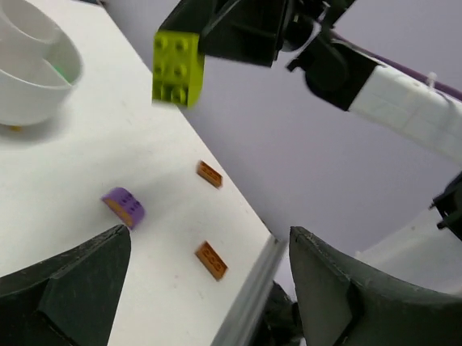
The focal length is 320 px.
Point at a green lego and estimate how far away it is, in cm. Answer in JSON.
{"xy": [178, 70], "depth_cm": 21.4}
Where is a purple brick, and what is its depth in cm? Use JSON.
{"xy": [120, 201], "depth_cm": 44.4}
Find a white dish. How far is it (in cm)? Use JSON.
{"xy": [23, 61], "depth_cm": 35.2}
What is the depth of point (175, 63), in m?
0.213
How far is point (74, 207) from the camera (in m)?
0.409
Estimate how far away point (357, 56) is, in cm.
31.5
